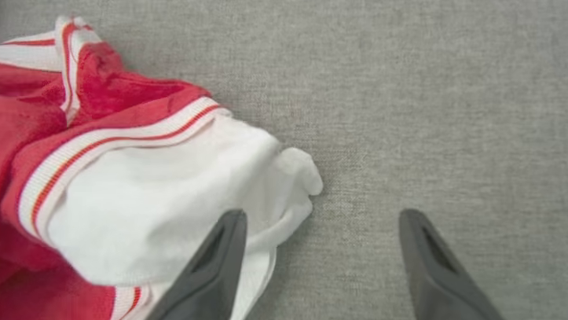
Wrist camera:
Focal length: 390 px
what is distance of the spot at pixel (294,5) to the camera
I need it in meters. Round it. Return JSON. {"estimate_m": 0.19}
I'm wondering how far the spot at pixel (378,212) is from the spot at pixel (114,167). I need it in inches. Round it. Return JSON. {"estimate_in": 4}
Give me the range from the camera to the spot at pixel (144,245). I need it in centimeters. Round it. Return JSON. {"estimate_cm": 11}
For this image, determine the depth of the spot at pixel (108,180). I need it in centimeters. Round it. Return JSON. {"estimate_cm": 12}
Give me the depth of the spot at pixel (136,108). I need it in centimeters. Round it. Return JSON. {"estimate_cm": 16}
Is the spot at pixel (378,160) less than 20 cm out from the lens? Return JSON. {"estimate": true}
